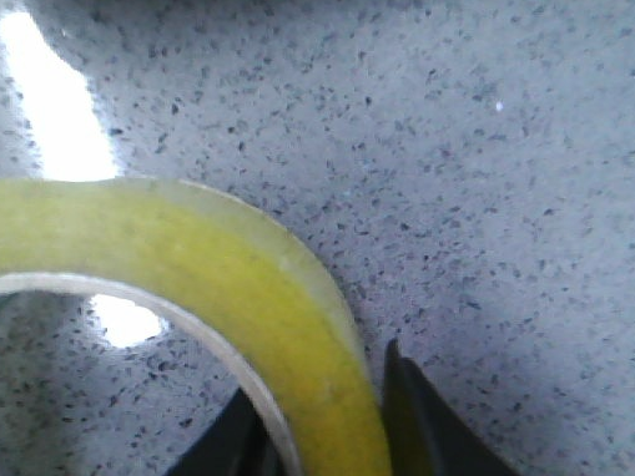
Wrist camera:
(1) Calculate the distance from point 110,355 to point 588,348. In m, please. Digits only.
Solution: 0.146
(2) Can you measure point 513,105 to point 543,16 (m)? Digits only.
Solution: 0.030
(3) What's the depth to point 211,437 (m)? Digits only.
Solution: 0.086
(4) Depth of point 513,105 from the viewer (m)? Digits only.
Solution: 0.192
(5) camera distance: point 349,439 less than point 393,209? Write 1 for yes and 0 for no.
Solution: 1
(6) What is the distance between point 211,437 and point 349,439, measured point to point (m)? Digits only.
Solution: 0.023
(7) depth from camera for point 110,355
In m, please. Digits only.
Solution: 0.176
